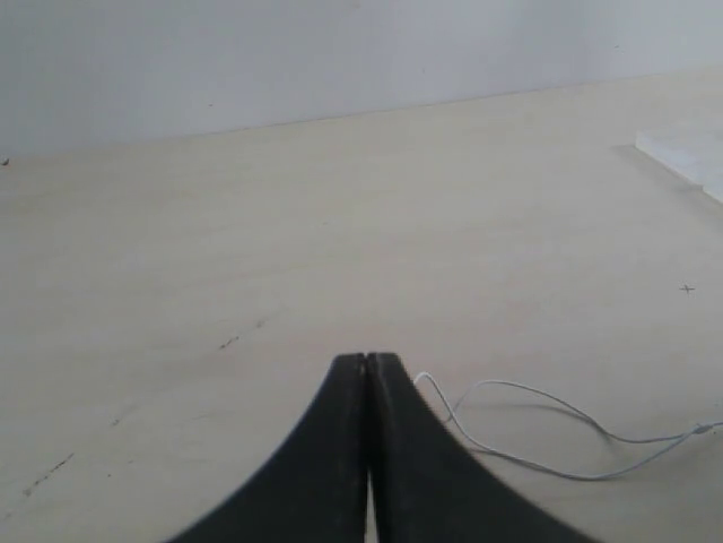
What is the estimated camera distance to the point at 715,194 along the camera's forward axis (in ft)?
1.591

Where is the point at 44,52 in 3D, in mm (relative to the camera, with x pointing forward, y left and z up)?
(564, 316, 194)

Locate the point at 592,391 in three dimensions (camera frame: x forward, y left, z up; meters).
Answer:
(0.324, -0.134, -0.084)

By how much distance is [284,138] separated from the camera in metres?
0.628

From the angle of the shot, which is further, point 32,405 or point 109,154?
point 109,154

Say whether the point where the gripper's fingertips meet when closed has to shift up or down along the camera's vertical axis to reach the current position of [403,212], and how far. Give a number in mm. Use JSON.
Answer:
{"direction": "up", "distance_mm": 62}

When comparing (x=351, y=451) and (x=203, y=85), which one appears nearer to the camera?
(x=351, y=451)

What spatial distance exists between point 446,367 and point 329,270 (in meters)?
0.127

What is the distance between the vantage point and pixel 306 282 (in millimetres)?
418

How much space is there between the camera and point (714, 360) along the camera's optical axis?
33.8 cm

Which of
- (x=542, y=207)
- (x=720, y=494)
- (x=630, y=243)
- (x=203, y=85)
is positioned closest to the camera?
(x=720, y=494)

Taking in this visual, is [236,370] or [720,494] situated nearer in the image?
[720,494]

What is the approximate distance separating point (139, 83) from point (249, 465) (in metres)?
0.455

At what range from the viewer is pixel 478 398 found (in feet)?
1.062

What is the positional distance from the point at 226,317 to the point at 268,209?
14.2 cm

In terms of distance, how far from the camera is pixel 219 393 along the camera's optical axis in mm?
337

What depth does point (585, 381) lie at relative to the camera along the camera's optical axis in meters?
0.330

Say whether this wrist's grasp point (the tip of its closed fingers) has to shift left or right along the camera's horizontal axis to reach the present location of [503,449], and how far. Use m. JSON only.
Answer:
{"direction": "right", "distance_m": 0.074}

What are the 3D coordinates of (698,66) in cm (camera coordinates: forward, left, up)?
(72.9, -44.0, 23.4)

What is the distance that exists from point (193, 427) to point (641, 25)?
0.674 metres

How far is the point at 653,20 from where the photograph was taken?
0.679m

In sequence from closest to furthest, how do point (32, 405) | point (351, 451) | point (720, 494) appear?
point (351, 451) → point (720, 494) → point (32, 405)

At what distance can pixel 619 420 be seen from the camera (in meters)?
0.307

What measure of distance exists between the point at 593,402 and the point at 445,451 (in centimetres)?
27.5

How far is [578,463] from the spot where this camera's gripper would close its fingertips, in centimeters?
21.7

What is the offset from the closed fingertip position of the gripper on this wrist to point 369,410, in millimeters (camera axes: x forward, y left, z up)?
(-24, 0, 4)

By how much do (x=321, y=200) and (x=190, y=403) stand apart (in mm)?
236
